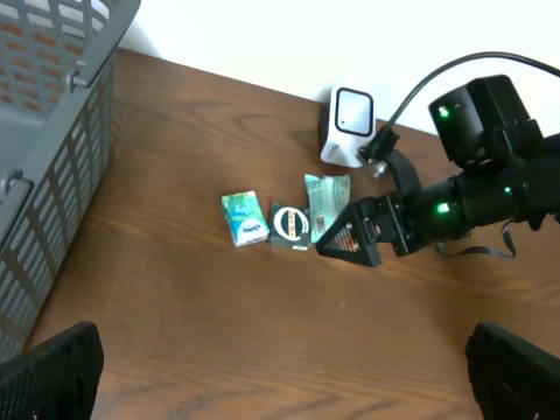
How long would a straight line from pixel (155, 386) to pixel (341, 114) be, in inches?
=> Approximately 19.5in.
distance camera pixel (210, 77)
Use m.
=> 0.701m.
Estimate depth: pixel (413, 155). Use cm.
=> Maybe 76.6cm.
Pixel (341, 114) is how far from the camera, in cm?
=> Looks like 65.1cm.
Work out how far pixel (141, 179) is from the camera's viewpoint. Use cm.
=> Its depth is about 56.4cm.
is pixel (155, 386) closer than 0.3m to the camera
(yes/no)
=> No
